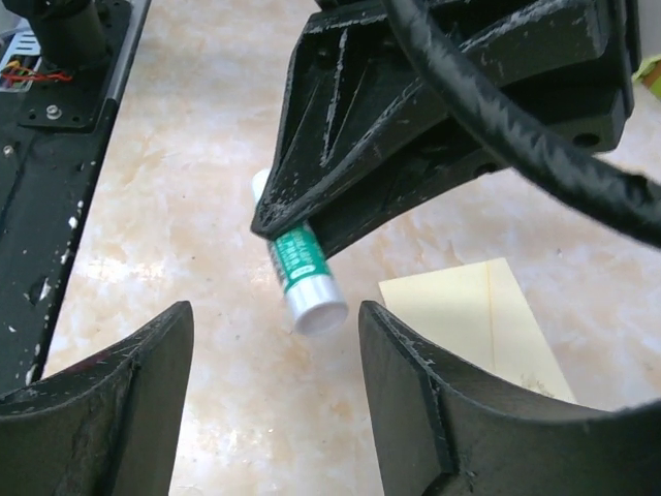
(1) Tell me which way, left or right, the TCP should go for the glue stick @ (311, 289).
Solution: Right.
